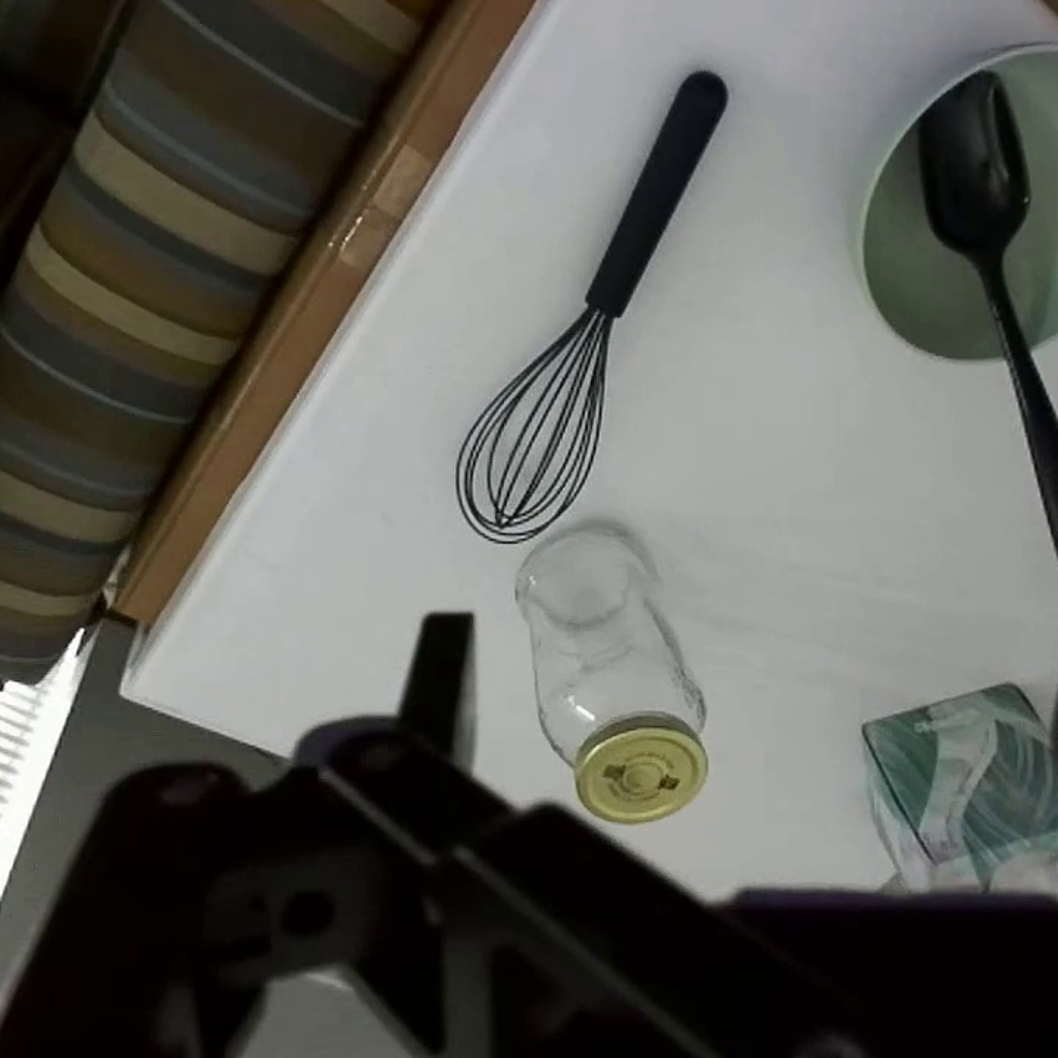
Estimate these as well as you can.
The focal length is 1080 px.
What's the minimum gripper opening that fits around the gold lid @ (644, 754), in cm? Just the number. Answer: 6.4
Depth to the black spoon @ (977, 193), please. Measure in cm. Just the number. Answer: 53.5
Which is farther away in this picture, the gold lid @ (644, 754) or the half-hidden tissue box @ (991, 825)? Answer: half-hidden tissue box
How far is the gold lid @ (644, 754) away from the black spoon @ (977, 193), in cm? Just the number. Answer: 32.2
